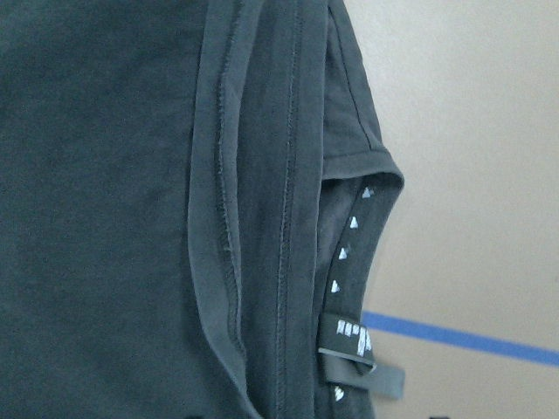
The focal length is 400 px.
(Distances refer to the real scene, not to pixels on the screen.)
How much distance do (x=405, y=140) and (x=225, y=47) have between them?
12.8 centimetres

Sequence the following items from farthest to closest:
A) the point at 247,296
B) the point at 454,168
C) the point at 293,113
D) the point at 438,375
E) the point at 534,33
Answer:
1. the point at 534,33
2. the point at 454,168
3. the point at 438,375
4. the point at 293,113
5. the point at 247,296

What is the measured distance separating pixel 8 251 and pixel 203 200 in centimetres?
10.1

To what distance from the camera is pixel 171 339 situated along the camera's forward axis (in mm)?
201

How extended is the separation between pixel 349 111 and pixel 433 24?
0.10 metres

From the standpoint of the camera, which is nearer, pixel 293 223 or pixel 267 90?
pixel 293 223

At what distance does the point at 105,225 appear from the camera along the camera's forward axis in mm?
209

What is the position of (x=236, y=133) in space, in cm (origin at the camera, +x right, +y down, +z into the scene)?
(-2.4, -4.0, 21.6)

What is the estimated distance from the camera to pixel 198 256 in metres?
0.20

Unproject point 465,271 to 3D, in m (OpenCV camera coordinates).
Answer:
(0.118, 0.040, 0.257)

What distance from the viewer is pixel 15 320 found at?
0.655 feet

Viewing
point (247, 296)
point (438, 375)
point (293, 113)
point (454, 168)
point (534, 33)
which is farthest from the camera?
point (534, 33)

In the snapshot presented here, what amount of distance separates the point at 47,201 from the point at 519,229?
0.28 m

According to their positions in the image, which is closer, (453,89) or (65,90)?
(65,90)

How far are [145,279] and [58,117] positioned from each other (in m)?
0.10

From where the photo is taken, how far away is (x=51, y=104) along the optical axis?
0.22 metres

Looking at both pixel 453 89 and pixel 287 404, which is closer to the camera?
pixel 287 404

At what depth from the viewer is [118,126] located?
0.721 feet

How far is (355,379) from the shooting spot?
23.0 centimetres

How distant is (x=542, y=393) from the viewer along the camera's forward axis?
251 millimetres

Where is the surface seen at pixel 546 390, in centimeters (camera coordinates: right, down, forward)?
(16.7, 11.5, 25.2)

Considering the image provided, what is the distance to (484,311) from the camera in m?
0.25

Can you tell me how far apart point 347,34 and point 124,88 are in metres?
0.14
